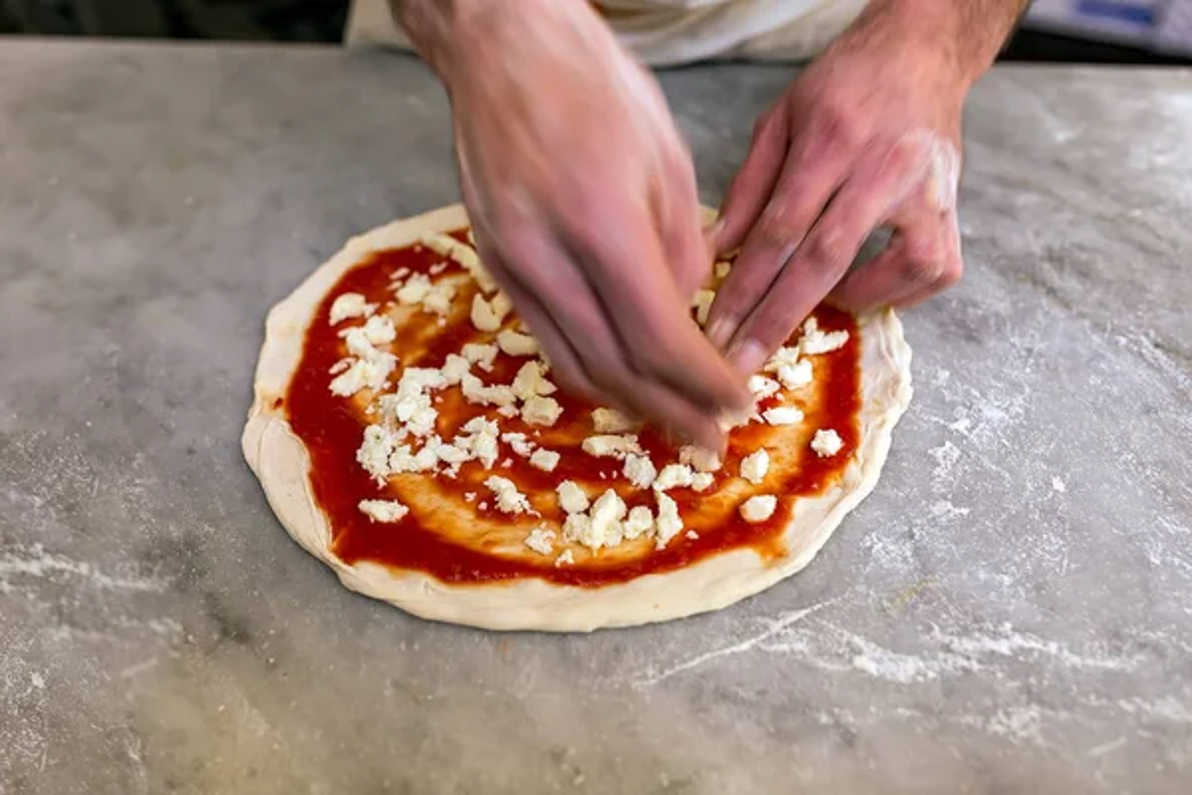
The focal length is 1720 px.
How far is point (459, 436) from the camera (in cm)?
80.2
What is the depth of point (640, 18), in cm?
99.8
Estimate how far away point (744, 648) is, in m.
0.734
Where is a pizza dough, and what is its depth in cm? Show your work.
Location: (535, 593)
Edge pixels: (243, 444), (857, 503)
Size in pixels = sqrt((857 - 243)^2 + (503 - 444)^2) = 617 px
Real size: about 27.5 cm
Depth = focal length * real size / size in pixels = 1720 * 27.5 / 617 = 76.7 cm
